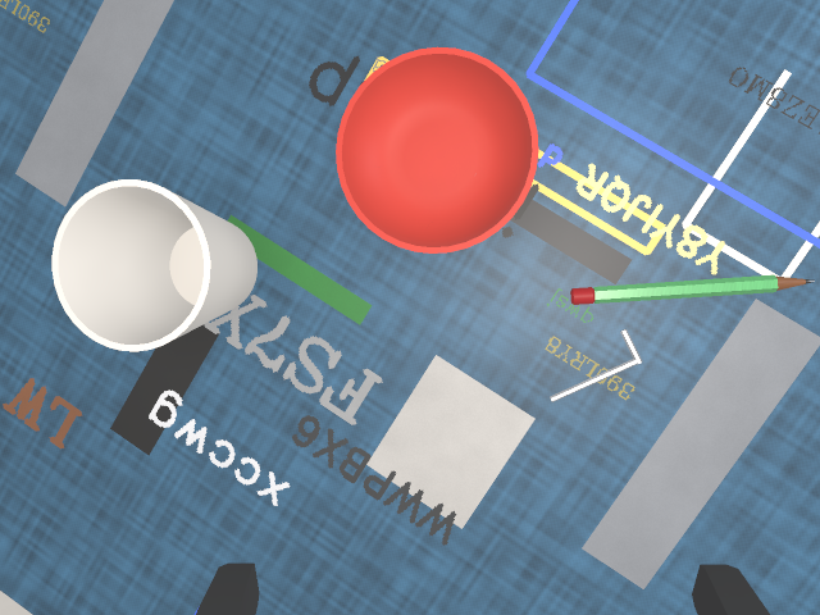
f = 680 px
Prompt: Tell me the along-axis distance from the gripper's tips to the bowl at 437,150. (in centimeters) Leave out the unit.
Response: 26.0

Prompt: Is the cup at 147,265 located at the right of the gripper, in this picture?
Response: No

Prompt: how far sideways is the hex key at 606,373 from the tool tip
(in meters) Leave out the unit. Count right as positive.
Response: +0.085

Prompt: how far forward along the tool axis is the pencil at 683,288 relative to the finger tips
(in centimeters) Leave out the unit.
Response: 21.1

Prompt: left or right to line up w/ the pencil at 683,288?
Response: right

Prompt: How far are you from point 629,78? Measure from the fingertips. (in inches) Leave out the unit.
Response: 11.2

